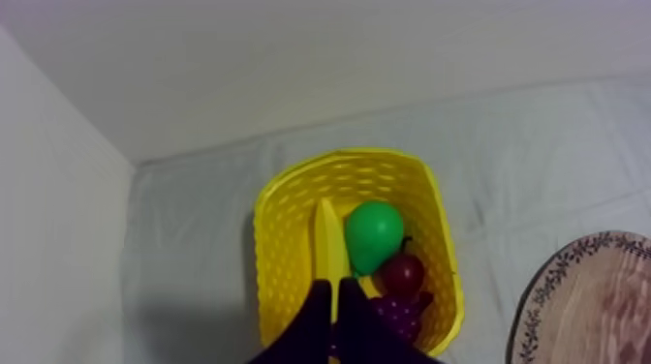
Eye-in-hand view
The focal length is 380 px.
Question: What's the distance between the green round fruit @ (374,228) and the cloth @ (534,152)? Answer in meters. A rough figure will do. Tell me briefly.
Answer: Measured in 3D, the distance from the green round fruit @ (374,228) to the cloth @ (534,152) is 0.27 m.

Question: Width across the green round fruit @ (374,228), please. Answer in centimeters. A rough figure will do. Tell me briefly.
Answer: The true width of the green round fruit @ (374,228) is 6 cm.

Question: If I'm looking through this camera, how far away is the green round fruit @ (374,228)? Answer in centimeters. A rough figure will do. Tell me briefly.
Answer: The distance between the lens and the green round fruit @ (374,228) is 41 cm.

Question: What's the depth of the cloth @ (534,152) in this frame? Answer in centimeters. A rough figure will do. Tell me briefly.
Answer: The cloth @ (534,152) appears at a camera distance of 48 cm.

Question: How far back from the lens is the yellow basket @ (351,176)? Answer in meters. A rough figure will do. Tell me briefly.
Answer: The range from the camera to the yellow basket @ (351,176) is 0.43 m.

